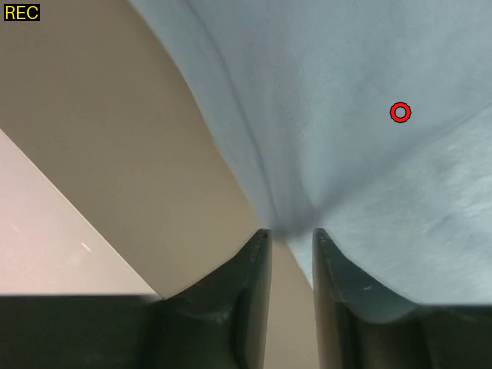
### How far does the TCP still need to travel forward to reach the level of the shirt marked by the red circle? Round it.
about 2 inches

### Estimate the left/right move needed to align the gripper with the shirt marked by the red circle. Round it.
right by 2 inches

